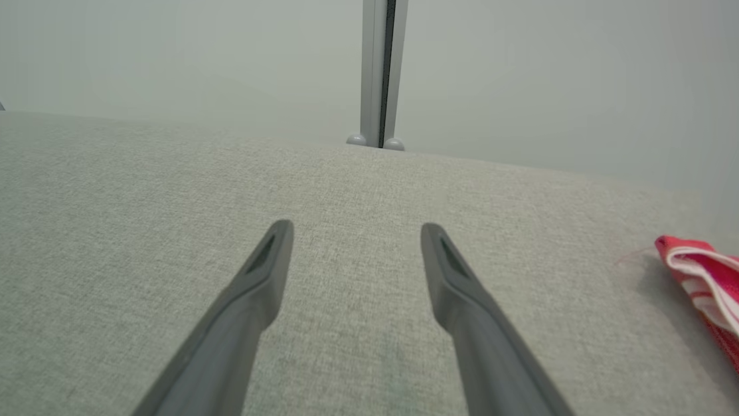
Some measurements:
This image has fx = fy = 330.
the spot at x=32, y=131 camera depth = 12 inches
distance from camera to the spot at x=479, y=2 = 18 inches
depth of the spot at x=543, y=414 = 2 inches
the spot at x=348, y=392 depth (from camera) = 5 inches
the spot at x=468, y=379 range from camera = 3 inches
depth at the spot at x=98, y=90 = 27 inches
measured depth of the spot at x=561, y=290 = 7 inches
